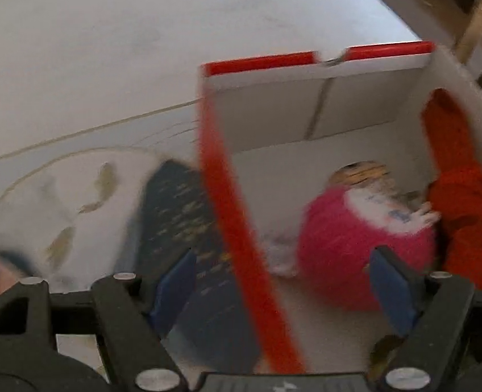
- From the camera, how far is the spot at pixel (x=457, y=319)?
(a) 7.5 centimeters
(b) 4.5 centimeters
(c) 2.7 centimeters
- (a)
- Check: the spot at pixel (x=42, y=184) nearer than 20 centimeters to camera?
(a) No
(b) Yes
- (a)
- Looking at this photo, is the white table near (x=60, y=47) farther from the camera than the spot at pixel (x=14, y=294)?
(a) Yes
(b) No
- (a)
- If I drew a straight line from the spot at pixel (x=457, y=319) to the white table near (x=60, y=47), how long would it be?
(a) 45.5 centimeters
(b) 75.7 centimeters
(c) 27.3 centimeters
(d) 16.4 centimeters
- (a)
